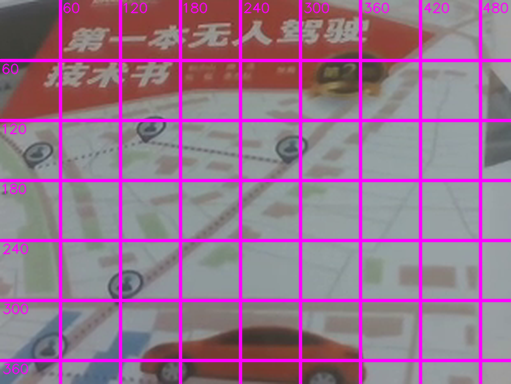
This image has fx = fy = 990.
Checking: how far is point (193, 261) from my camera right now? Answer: 29.8 centimetres.
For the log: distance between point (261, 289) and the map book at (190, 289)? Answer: 2.1 centimetres.
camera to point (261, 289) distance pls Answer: 28.6 centimetres.
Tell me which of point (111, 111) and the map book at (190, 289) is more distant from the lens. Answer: Point (111, 111).
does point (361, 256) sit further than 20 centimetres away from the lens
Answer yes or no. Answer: Yes.
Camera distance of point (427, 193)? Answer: 30.4 centimetres.
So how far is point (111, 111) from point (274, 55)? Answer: 6.3 centimetres.
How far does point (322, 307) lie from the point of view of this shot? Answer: 27.7 centimetres.
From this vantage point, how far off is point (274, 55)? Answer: 36.6 centimetres.
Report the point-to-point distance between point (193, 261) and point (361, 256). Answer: 5.0 centimetres.
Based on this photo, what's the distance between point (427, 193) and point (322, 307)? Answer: 5.3 centimetres.
